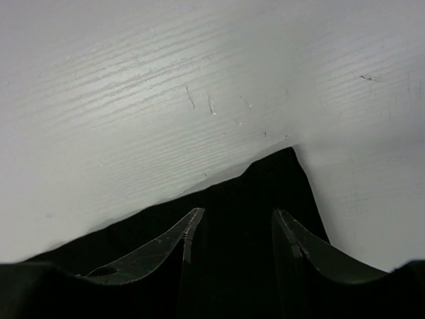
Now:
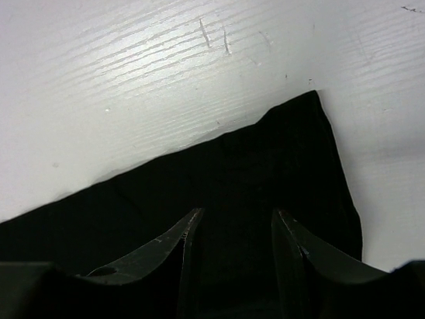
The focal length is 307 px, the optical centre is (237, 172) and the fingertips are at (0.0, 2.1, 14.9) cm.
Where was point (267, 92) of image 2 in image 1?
[248, 148]
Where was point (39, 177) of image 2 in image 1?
[33, 228]
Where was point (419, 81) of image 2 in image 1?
[380, 137]
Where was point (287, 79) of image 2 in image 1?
[266, 136]
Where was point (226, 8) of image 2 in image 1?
[209, 77]
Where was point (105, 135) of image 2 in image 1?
[99, 187]
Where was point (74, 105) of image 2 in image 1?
[68, 161]
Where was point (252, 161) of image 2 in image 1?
[239, 208]
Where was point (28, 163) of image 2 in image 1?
[22, 215]
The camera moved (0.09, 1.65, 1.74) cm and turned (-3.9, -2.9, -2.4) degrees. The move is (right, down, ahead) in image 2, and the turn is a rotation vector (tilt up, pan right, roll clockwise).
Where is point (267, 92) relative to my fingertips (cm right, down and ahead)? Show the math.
Match in image 1: (248, 148)
Lens distortion: small
With the camera's turn undone = (248, 148) rotated by (3.9, 2.9, 2.4) degrees = (265, 128)
Disparity in y = 128 - 92 = 36 px
Pixels from centre = 128 - 172 = -44 px
Depth = (focal length * move down - pixels from centre * move ahead) / disparity = (307 * 1.65 - (-44) * 1.74) / 36 = (506.55 - (-76.56)) / 36 = 583.11 / 36 = 16.2 cm
Right of the camera = (x - centre x) * depth / focal length = (267 - 237) * 16.2 / 307 = 1.6 cm
Down from the camera = (y - centre y) * depth / focal length = (92 - 172) * 16.2 / 307 = -4.2 cm
Offset = (right, down, depth) - fingertips = (1.6, -4.2, 16.2) - (0.0, 2.1, 14.9) = (1.6, -6.3, 1.3) cm
Between the fingers? no
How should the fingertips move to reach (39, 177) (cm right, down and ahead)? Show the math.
Match in image 1: (33, 228)
Lens distortion: small, but the parallax is too slight for a reliable depth
Depth by eye ≈ 22.5 cm
Right of the camera ≈ -14.7 cm
Down from the camera ≈ 0.4 cm
Offset = (right, down, depth) - fingertips = (-14.7, 0.4, 22.5) - (0.0, 2.1, 14.9) = (-14.7, -1.7, 7.6) cm
Between the fingers? no
